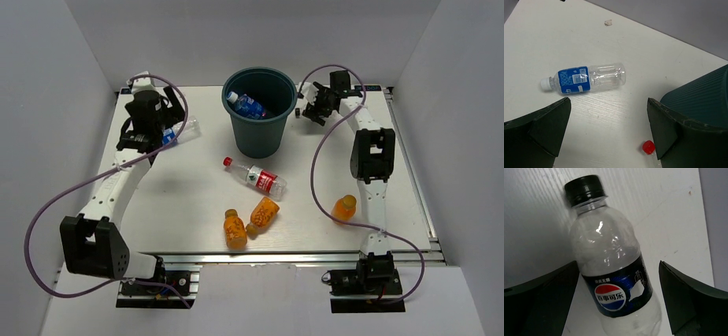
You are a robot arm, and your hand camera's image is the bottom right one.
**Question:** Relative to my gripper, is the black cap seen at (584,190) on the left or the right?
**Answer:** left

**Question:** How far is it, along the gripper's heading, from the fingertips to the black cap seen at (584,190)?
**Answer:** about 0.8 in

